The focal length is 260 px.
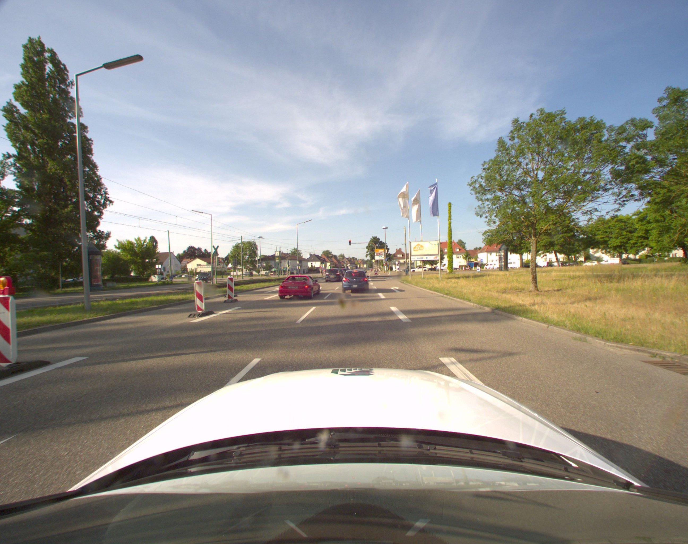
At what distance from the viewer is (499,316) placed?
811 cm

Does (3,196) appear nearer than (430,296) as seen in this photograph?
No

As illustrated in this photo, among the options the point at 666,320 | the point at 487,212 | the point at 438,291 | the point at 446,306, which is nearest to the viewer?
the point at 666,320

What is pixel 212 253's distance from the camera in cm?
3107

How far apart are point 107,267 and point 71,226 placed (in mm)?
24068

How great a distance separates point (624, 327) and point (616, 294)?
7317 millimetres

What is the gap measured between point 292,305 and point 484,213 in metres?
15.0

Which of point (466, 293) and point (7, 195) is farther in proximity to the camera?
point (7, 195)

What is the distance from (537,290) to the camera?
14.4 m

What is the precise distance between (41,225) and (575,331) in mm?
50303

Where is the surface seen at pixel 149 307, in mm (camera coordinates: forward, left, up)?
(10112, 7848, -1452)

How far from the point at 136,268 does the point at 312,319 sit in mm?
70774

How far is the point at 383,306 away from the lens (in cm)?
1062

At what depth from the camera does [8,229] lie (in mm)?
28928

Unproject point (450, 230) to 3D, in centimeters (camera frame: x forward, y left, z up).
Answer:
(4251, -1677, 650)

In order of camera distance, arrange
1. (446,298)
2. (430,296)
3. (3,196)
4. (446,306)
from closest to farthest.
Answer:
1. (446,306)
2. (446,298)
3. (430,296)
4. (3,196)

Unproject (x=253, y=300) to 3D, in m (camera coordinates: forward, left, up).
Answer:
(13.38, 4.94, -1.51)

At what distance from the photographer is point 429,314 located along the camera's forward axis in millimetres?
8573

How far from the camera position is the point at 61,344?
5.56 meters

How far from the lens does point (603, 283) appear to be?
15.6m

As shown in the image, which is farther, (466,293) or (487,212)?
(487,212)

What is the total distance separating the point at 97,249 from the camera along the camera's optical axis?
35.7m

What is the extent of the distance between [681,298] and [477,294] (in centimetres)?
656
